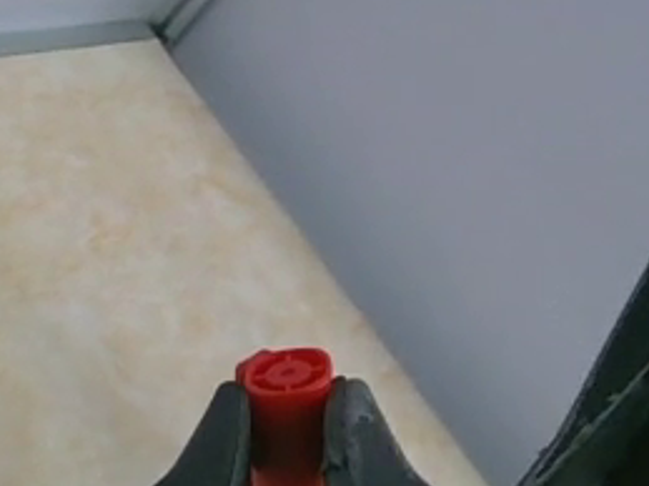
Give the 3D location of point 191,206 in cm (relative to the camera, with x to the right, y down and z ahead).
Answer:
(-11.2, -3.0, 90.9)

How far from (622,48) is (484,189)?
0.170m

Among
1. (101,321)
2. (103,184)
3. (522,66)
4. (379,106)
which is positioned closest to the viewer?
(101,321)

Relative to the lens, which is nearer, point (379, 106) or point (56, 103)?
point (56, 103)

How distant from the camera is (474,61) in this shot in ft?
3.129

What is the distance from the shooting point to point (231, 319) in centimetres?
85.9

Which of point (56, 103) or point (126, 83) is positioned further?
point (126, 83)

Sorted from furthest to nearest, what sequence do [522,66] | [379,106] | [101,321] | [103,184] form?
[379,106], [522,66], [103,184], [101,321]

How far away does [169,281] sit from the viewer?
0.833 m

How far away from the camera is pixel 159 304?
810 mm

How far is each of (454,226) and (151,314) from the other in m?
0.324

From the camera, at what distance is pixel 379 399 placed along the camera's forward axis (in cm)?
93.3

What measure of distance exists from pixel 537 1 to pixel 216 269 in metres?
0.350

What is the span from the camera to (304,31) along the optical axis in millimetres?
1025

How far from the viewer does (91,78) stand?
3.016 ft

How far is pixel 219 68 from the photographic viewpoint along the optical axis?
1078 millimetres

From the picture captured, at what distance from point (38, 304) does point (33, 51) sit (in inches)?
10.31

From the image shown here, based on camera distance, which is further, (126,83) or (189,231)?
(126,83)

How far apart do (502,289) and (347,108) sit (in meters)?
0.221

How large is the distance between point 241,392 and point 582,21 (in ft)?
2.714

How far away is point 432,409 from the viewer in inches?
38.91

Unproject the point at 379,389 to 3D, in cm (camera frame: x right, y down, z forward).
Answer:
(4.7, 12.8, 94.2)

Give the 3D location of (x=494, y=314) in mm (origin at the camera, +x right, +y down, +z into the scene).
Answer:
(155, 66, 997)
